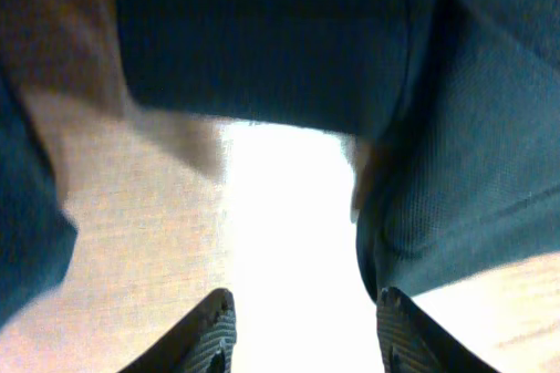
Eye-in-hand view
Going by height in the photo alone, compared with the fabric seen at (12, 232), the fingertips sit lower.
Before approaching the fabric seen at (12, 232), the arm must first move 49 mm to the left and 38 mm up.
